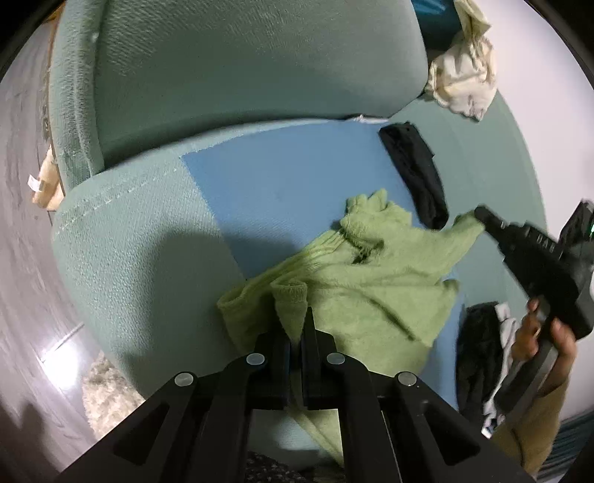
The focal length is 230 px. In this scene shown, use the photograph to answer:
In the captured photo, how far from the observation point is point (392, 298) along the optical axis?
16.7cm

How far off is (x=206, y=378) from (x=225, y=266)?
0.225 feet

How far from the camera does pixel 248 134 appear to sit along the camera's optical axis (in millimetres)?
167

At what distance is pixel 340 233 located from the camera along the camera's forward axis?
189 millimetres

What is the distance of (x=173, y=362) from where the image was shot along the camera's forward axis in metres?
0.090

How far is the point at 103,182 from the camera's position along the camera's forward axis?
87mm

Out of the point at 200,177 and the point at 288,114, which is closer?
the point at 200,177

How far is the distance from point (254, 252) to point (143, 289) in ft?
0.233

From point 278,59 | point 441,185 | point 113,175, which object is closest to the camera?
point 113,175

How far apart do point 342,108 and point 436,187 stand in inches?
9.89

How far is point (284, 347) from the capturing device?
0.280ft

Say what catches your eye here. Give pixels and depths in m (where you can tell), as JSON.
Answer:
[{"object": "blue seat cover", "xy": [282, 186], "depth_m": 0.174}, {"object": "green garment", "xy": [356, 282], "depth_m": 0.161}, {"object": "cream cloth", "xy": [464, 82]}]

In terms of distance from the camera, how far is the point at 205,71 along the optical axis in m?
0.093

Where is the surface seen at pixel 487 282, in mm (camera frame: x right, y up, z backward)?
(605, -99, -522)

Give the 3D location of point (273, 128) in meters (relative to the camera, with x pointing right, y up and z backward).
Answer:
(-0.019, 0.112, -0.189)

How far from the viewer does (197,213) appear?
0.122m

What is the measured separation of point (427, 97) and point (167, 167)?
626mm

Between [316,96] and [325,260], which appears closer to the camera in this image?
[325,260]
